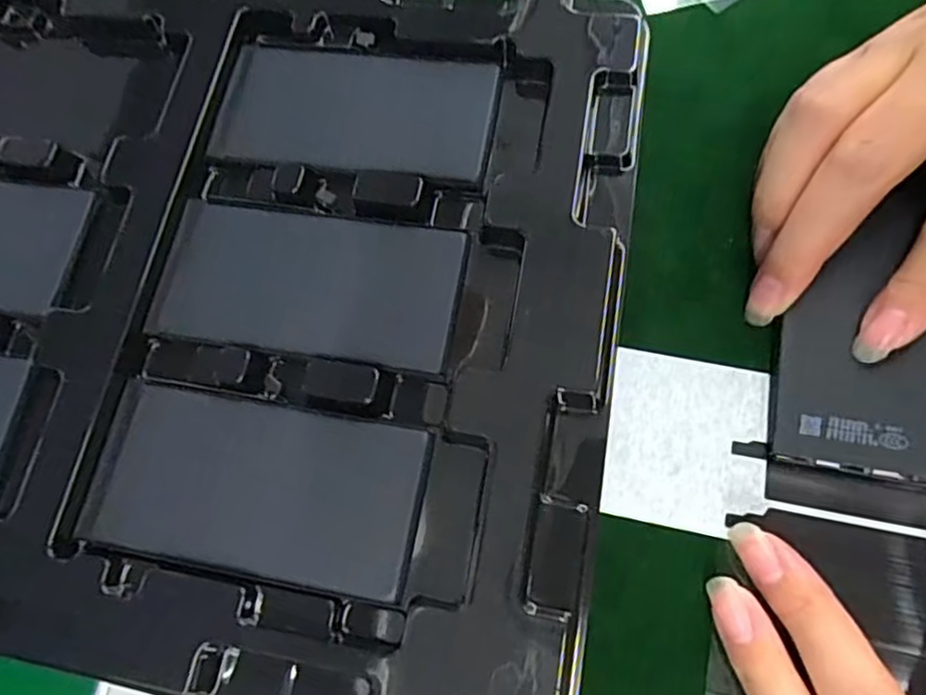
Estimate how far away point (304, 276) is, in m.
0.191
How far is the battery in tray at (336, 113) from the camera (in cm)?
21.0
